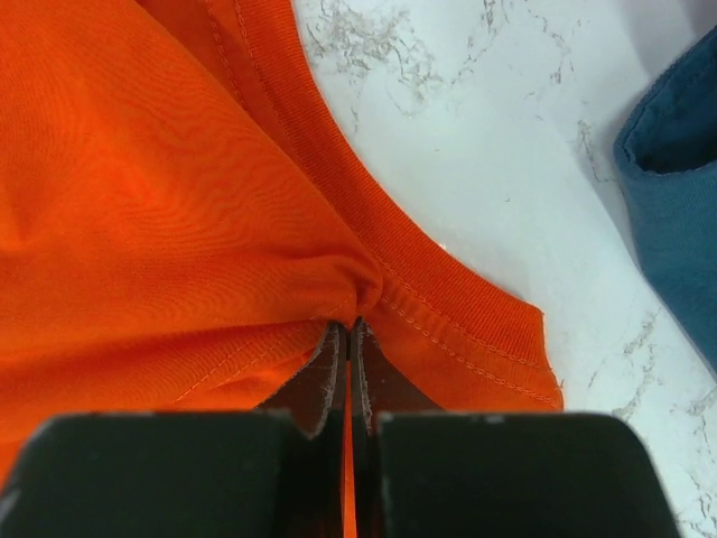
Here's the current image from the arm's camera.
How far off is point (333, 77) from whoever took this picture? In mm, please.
The camera is 145 mm from point (333, 77).

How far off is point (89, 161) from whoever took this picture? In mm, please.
The camera is 148 mm from point (89, 161).

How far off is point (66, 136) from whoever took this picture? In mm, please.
The camera is 147 mm from point (66, 136).

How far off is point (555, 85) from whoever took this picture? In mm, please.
The camera is 143 mm from point (555, 85).

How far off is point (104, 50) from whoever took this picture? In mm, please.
The camera is 137 mm from point (104, 50).

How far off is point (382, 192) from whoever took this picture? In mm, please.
The camera is 147 mm from point (382, 192).

